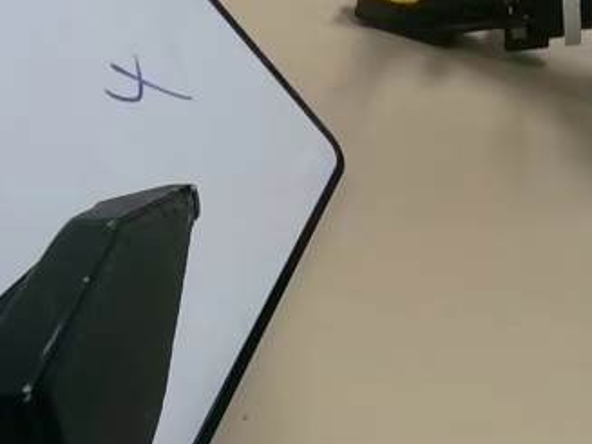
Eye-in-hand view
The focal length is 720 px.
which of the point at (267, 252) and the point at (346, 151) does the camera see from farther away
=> the point at (346, 151)
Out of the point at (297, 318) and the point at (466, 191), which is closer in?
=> the point at (297, 318)
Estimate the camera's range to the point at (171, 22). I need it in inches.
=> ~10.5in
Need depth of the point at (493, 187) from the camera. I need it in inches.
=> ~13.1in
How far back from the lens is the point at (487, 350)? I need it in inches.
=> ~10.0in
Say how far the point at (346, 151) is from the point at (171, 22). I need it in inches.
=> ~4.3in
